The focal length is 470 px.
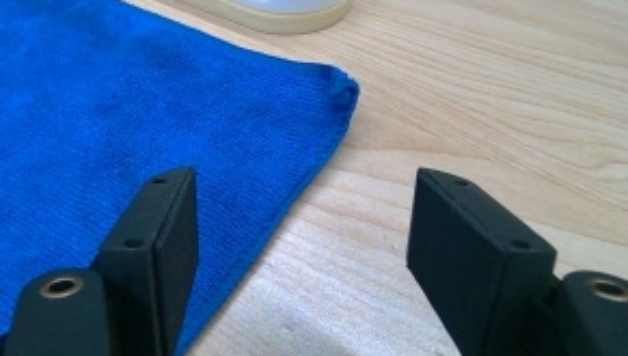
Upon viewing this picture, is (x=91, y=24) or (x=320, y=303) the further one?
(x=91, y=24)

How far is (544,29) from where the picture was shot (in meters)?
0.240

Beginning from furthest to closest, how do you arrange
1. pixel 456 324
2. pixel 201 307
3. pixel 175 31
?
pixel 175 31, pixel 201 307, pixel 456 324

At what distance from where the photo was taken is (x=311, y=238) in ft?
0.498

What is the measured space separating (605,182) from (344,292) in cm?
10.7

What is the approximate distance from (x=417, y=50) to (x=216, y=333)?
0.511 ft

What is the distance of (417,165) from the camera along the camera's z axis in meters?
0.176

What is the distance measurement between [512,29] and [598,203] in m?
0.104

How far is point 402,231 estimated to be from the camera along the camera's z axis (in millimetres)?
156

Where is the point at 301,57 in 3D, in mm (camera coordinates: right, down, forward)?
(-6, -54, 212)

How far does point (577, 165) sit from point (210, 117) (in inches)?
5.43

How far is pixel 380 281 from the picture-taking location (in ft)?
0.474

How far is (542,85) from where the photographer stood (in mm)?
211

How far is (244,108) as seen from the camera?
0.184 m

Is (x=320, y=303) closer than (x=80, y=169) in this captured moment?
Yes

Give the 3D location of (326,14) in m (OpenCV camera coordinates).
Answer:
(0.005, -0.076, 0.220)

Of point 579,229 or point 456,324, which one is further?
point 579,229

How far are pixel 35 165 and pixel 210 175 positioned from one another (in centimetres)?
6.5

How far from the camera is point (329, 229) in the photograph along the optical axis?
0.155 metres

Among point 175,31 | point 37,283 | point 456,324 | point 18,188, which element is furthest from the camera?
point 175,31

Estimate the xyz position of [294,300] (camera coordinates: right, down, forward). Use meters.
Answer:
(-0.006, 0.036, 0.138)

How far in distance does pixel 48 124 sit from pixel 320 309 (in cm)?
12.7

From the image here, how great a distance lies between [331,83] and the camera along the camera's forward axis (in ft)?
0.610
